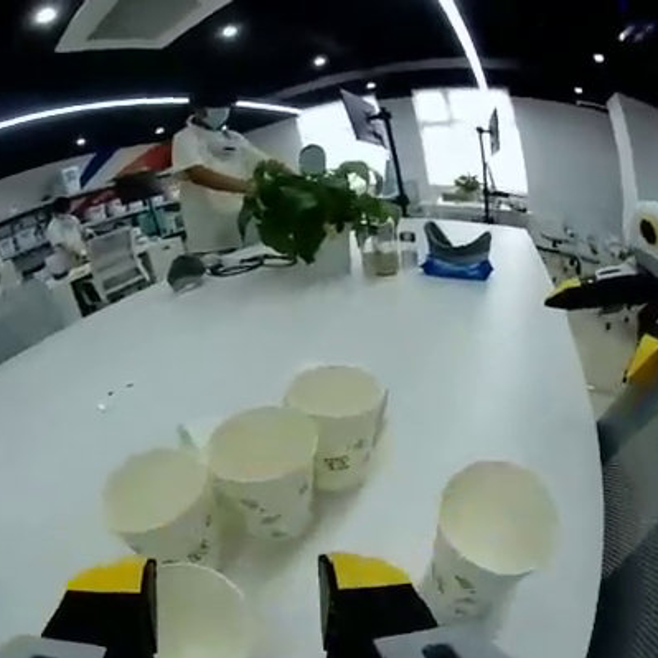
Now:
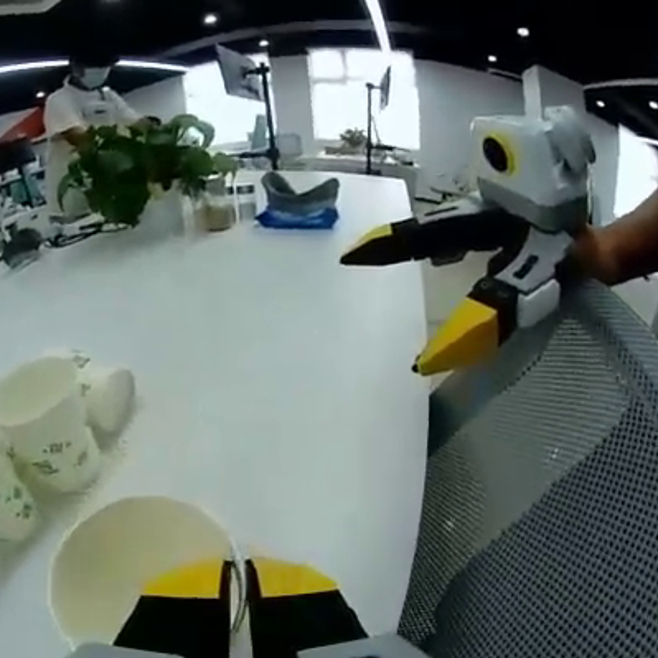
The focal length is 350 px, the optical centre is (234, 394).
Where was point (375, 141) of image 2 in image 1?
[490, 187]
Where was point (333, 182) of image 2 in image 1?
[487, 235]
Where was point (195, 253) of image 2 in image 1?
[368, 294]
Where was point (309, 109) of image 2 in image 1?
[421, 153]
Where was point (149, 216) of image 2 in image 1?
[322, 256]
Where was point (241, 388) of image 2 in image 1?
[465, 413]
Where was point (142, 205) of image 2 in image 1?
[318, 244]
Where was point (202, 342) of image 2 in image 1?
[418, 373]
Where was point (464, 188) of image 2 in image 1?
[571, 235]
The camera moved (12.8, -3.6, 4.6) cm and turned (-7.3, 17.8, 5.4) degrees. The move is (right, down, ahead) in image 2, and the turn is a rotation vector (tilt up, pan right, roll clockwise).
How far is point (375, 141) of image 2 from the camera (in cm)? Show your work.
In image 1: (490, 187)
Lens distortion: too large to triangulate
Depth by eye ≈ 214.4 cm
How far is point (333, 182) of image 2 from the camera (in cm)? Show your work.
In image 1: (487, 235)
Lens distortion: too large to triangulate
Depth by eye ≈ 60.9 cm
